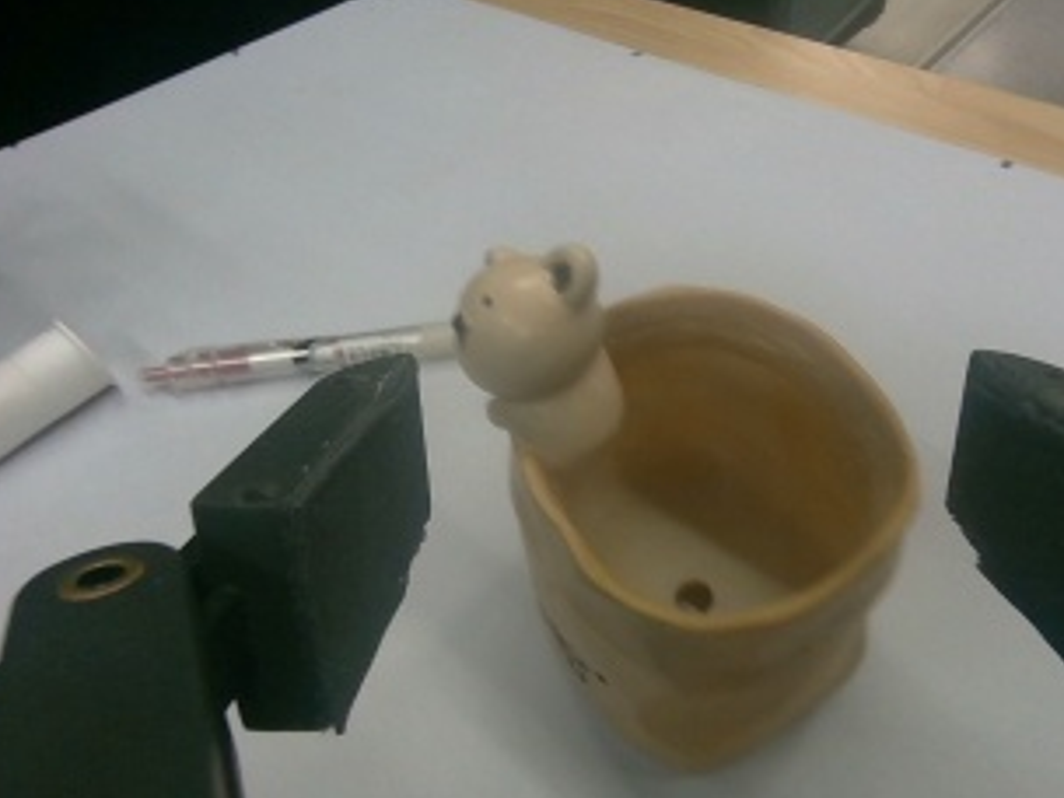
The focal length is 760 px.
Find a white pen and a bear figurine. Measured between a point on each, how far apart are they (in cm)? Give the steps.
White pen: at (278, 358), depth: about 25.2 cm
Bear figurine: at (530, 316), depth: about 12.2 cm
Offset across the image: about 10.2 cm
Depth offset = 25.2 - 12.2 = 13.0 cm
Straight-line distance = sqrt(offset across the image^2 + depth offset^2) = sqrt(10.2^2 + 13.0^2) = 16.5 cm
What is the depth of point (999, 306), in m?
0.264
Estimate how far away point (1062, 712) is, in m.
0.174
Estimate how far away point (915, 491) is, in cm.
12.3
